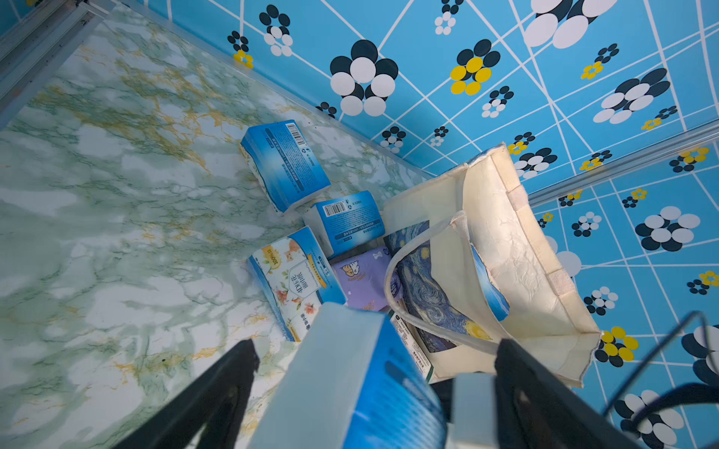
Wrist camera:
In the camera view, does sliding the blue pack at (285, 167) away from the cream loop handle mean moving it left or right?
Left
In the camera's view, which direction should the gripper travel to get farther from the blue pack, left or right?
Right
